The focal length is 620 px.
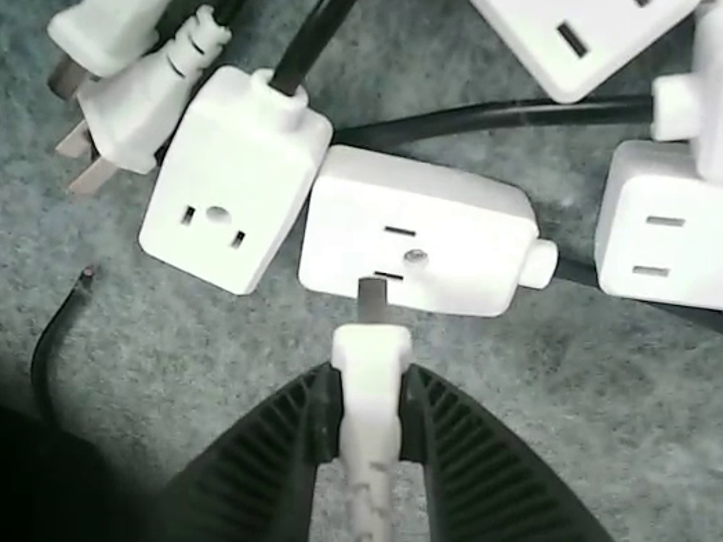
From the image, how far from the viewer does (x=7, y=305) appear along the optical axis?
218 millimetres

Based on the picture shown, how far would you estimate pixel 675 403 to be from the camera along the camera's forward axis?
169mm

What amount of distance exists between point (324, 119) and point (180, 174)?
0.114 feet

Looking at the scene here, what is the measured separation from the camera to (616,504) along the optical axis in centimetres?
19.9

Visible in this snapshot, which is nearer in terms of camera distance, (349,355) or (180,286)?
(349,355)

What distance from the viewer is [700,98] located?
4.42 inches

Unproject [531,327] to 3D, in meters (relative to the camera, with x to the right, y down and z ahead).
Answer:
(0.046, 0.015, 0.168)

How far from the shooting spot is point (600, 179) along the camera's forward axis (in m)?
0.139

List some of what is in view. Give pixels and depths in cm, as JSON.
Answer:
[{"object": "white outlet block", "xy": [421, 231], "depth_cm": 13.9}, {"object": "white plug", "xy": [369, 359], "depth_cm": 12.3}]

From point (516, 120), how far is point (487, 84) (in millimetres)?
10

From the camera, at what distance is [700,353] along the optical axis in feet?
0.519

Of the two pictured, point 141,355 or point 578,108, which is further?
point 141,355

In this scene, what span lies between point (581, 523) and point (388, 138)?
0.093m

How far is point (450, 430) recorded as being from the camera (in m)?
0.102

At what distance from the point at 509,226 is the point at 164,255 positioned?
84mm

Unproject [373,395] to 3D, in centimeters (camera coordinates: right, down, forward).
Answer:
(0.2, 2.4, 12.0)

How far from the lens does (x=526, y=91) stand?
13.2cm

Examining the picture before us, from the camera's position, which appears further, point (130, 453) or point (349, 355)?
point (130, 453)
